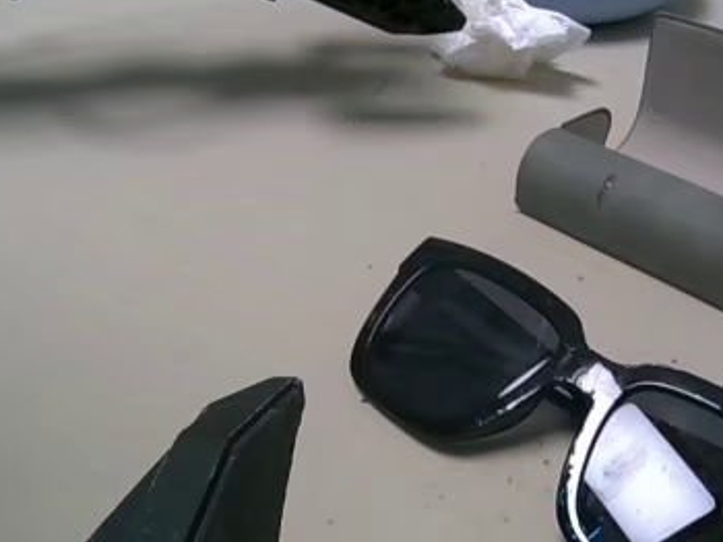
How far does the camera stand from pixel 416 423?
198 mm

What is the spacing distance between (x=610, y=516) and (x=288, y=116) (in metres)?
0.225

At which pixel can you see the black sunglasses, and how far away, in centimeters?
(469, 344), 20.8 centimeters

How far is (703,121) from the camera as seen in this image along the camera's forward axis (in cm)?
31.0

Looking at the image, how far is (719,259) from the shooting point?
0.236m

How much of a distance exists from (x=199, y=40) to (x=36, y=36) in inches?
3.00

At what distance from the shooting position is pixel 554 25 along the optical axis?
365 millimetres

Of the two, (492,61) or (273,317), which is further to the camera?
(492,61)

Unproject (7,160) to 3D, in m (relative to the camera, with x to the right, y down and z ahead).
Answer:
(-0.127, -0.039, 0.308)

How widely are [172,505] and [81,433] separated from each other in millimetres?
117

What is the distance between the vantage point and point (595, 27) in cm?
44.0

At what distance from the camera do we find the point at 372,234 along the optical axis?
10.70 inches

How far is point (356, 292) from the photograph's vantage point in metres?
0.245

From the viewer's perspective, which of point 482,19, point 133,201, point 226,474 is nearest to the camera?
point 226,474

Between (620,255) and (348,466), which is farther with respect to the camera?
(620,255)

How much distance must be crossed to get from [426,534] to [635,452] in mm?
51

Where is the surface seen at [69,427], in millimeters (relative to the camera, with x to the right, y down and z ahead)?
(-70, 38, 198)

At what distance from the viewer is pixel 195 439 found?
0.334ft
